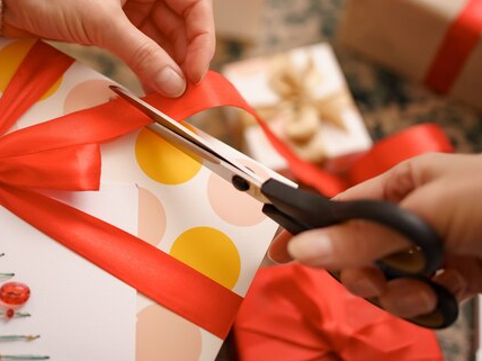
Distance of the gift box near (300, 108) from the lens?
62.3 cm
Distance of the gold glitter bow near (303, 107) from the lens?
62.2 cm
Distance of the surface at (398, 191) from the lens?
44.4 cm
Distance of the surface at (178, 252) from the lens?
45.0 cm
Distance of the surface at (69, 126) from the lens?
46.4 cm
